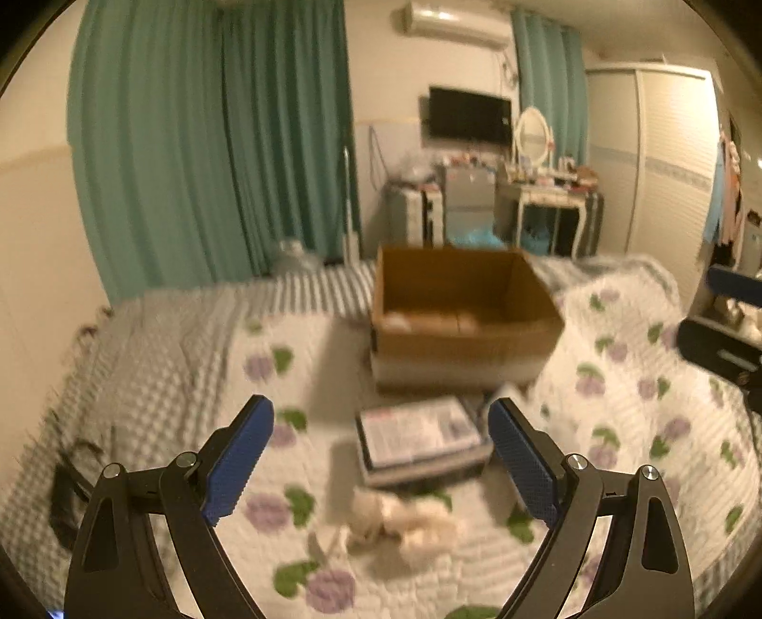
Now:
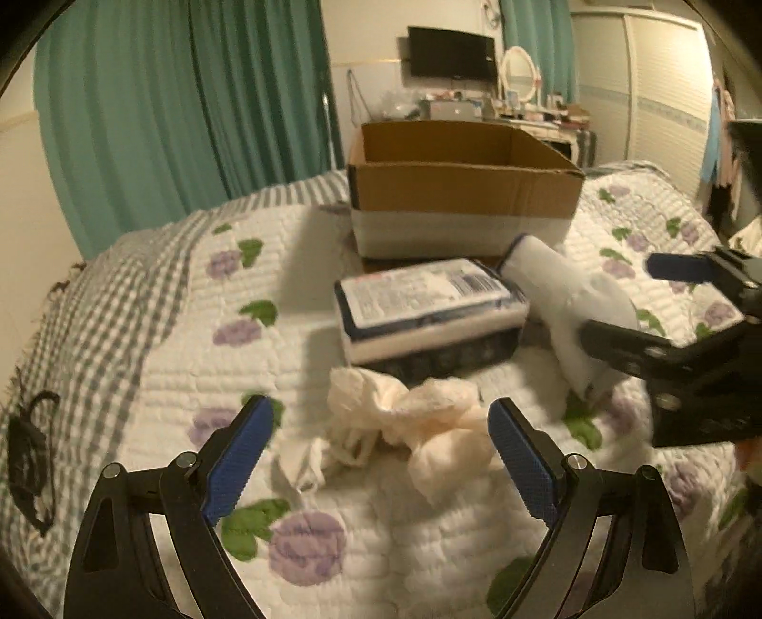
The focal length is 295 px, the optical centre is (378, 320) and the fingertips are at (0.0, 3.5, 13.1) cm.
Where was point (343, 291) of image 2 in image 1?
[362, 427]
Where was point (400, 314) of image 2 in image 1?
[402, 454]
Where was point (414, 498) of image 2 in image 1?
[401, 564]
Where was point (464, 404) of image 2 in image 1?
[435, 518]
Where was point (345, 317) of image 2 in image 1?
[364, 449]
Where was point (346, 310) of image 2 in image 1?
[364, 444]
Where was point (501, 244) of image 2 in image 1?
[488, 378]
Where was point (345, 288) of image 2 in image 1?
[364, 424]
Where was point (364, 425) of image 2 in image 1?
[374, 522]
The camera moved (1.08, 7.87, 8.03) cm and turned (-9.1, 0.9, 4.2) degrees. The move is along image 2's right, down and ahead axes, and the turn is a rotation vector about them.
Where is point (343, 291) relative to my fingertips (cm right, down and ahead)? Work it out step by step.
In image 1: (362, 427)
Lens distortion: too large to triangulate
Estimated depth ≈ 19.4 cm
Right of the camera = (x - centre x) · depth / focal length = (343 - 378) · 19.4 / 295 = -2.3 cm
Down from the camera = (y - centre y) · depth / focal length = (291 - 320) · 19.4 / 295 = -1.9 cm
From the fingertips = (right, down, depth) - fingertips = (-2.3, -1.9, 19.4) - (0.0, 3.5, 13.1) = (-2.3, -5.4, 6.3) cm
If I closed now, would that point be between the fingertips? no
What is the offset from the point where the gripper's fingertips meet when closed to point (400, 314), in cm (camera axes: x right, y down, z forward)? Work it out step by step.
In image 1: (402, 454)
Lens distortion: too large to triangulate
Estimated depth ≈ 16.4 cm
Right of the camera = (x - centre x) · depth / focal length = (400 - 378) · 16.4 / 295 = 1.2 cm
Down from the camera = (y - centre y) · depth / focal length = (314 - 320) · 16.4 / 295 = -0.3 cm
From the fingertips = (right, down, depth) - fingertips = (1.2, -0.3, 16.4) - (0.0, 3.5, 13.1) = (1.2, -3.8, 3.3) cm
If I closed now, would that point be between the fingertips? no
